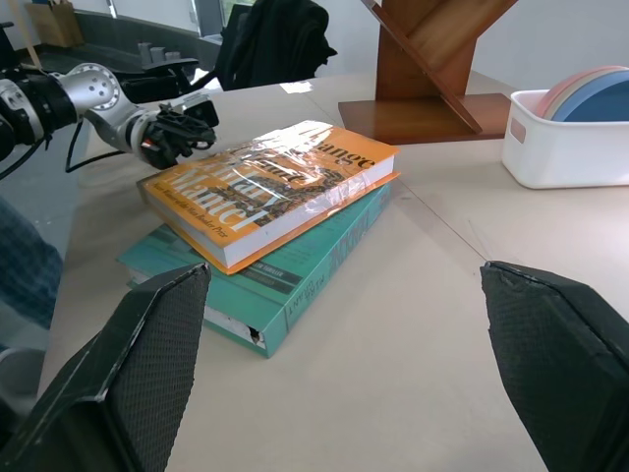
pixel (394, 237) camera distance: 39.8 cm
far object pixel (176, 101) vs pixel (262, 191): pixel (176, 101)
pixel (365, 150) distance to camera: 42.8 cm
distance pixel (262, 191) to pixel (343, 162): 9.5 cm
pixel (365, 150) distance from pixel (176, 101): 24.9 cm
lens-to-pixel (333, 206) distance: 38.1 cm
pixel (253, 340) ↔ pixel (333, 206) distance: 15.4 cm
